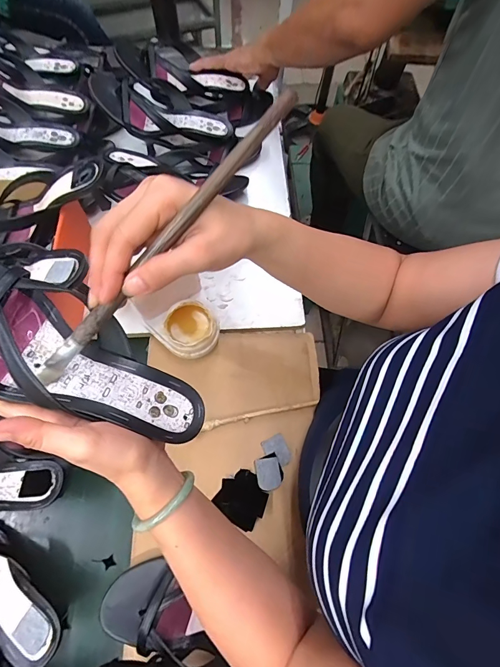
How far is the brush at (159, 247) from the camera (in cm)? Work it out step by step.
Opposite edges: (294, 92), (41, 383)
Physical span parallel to the image plane ≈ 26.2 cm
Span in the image = √((294 - 41)² + (383 - 92)²) = 386 px
Focal length ≈ 350 px
Distance = focal length · physical span / span in the image = 350 · 26.2 / 386 = 23.8 cm
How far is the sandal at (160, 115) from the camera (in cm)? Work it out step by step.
Opposite edges: (88, 83), (232, 136)
Physical span parallel to the image plane ≈ 26.3 cm
Span in the image = √((232 - 88)² + (136 - 83)²) = 153 px
Distance = focal length · physical span / span in the image = 350 · 26.3 / 153 = 60.2 cm
